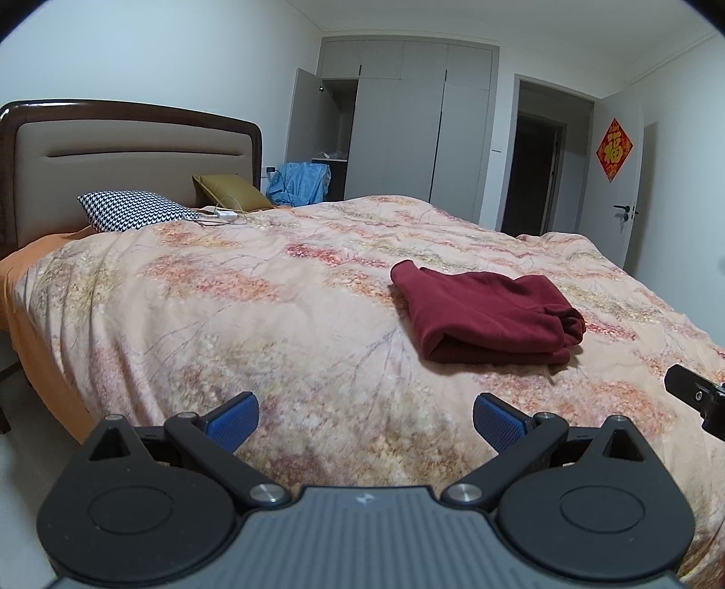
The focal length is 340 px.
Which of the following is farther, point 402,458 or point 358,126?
point 358,126

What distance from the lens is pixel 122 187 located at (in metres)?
1.13

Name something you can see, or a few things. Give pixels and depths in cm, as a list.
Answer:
- headboard (136, 159): 116.7 cm
- grey wardrobe (399, 127): 280.1 cm
- olive cushion (231, 190): 166.0 cm
- floral duvet (227, 295): 43.7 cm
- houndstooth pillow (132, 209): 93.5 cm

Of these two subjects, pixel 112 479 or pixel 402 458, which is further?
pixel 402 458

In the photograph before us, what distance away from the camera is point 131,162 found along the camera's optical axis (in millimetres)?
1145

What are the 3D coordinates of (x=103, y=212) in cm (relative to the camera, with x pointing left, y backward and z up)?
(91.6, -87.4, 35.7)

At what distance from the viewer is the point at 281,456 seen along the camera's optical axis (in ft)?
0.87

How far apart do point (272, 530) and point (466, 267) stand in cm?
83.8

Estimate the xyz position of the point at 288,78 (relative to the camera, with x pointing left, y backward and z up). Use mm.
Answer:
(692, -2417, 2107)

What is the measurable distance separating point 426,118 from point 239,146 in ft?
5.77

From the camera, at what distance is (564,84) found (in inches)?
86.31

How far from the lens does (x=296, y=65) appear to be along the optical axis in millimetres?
2449

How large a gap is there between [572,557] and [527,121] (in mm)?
4839

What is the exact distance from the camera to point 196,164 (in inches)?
61.30

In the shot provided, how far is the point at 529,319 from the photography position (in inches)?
15.09

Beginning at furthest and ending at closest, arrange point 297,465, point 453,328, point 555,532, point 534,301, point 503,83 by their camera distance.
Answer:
point 503,83 → point 534,301 → point 453,328 → point 297,465 → point 555,532

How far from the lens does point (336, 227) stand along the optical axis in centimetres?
106.5

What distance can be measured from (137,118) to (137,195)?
0.51m
